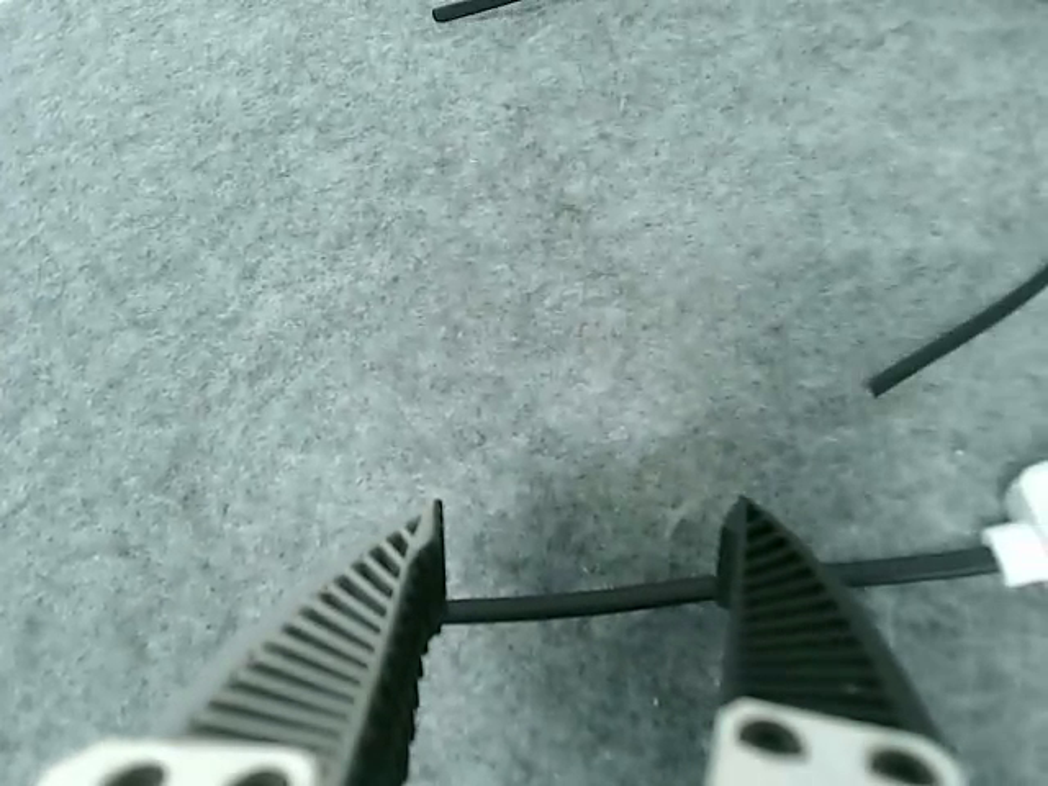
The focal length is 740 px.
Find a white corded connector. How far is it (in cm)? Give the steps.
Pixel: (1017, 544)
Endpoints: (1015, 480), (1015, 585)
Span in the image = 585 - 480 = 105 px
Real span ≈ 2.0 cm
Depth = focal length × real span / span in the image = 740 × 2.0 / 105 = 14.1 cm
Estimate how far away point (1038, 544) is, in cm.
13.7
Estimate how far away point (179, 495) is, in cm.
20.8
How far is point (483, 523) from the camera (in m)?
0.18
